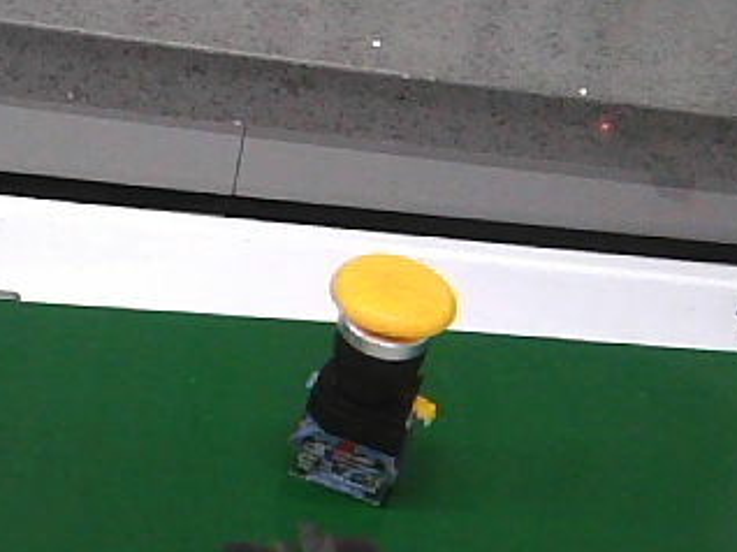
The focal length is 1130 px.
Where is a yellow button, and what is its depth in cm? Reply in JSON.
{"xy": [392, 298], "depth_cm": 33.0}
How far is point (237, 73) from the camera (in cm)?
56.5
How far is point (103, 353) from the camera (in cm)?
40.6
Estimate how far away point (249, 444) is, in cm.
38.2
